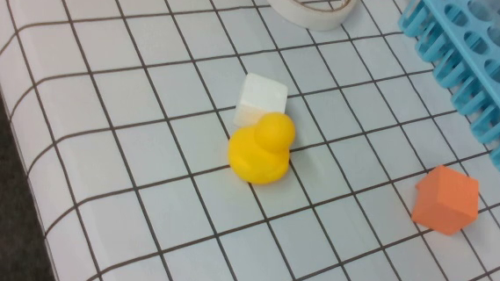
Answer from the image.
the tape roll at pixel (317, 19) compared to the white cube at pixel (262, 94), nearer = white cube
